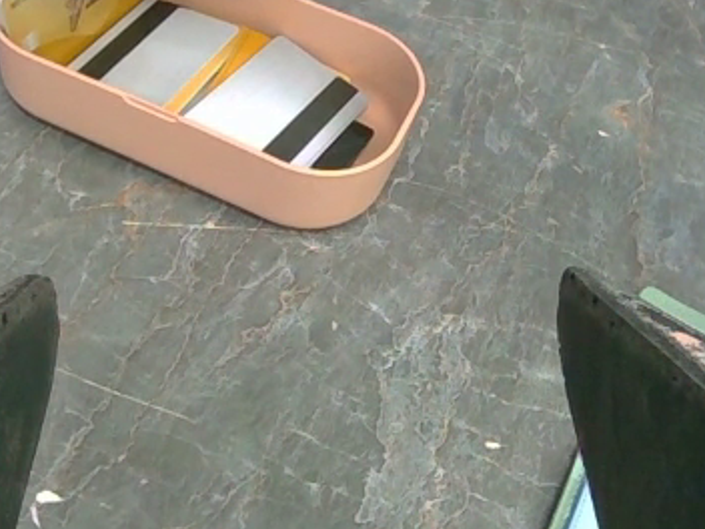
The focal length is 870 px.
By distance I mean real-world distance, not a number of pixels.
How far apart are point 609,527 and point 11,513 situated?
8.6cm

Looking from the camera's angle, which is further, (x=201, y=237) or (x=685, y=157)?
(x=685, y=157)

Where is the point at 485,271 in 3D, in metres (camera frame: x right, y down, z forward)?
(0.057, 0.002, 0.379)

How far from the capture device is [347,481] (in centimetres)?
31.3

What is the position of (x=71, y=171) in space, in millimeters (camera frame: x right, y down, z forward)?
(-122, -40, 368)

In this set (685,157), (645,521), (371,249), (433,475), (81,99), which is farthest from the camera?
(685,157)

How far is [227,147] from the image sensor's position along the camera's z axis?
0.338 metres

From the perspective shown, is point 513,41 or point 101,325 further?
point 513,41

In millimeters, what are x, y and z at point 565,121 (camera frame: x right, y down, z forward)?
(109, -74, 444)

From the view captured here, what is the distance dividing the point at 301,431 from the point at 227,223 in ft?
0.319

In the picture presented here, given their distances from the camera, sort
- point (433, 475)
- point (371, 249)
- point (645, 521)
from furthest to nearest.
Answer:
point (371, 249) → point (433, 475) → point (645, 521)

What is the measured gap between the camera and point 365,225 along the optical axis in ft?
1.251

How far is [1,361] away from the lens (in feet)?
0.395

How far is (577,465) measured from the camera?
0.329 metres

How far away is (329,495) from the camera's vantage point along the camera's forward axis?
1.012 ft

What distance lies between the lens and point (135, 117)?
346 mm

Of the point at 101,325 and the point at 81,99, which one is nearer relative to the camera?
the point at 101,325

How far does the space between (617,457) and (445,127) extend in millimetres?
317

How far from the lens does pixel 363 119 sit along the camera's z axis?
40.0 centimetres

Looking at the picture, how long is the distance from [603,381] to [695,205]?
0.328 metres

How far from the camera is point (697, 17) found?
1.716 ft

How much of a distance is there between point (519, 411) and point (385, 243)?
3.52 inches

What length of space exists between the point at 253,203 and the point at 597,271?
6.13 inches
